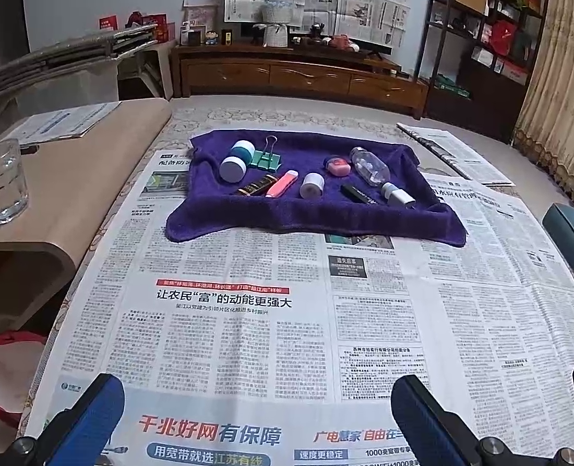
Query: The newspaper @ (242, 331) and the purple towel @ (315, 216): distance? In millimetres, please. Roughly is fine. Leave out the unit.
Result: 167
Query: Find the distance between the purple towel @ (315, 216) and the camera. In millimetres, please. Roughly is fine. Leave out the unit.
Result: 379
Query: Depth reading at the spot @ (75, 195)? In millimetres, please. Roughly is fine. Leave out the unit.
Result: 345
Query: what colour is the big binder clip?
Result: teal green
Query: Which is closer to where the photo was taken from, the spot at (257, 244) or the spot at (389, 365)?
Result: spot at (389, 365)
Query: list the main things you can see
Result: towel, small bottles, binder clip, newspapers, glass, wooden cabinet, shelf, curtain, gripper fingers
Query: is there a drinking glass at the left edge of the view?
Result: Yes, a clear glass sits on the table at the left edge.
